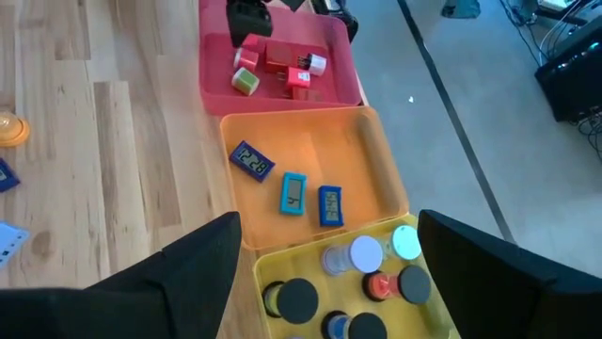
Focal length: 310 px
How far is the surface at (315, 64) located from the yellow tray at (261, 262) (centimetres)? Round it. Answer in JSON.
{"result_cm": 35}
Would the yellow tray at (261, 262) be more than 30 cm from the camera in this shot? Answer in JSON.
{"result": true}
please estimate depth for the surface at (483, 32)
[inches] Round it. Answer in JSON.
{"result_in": 95}
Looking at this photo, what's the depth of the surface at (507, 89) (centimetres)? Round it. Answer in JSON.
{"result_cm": 223}
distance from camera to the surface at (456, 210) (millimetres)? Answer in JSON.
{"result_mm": 1667}
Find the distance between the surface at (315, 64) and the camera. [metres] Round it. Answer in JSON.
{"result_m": 0.54}
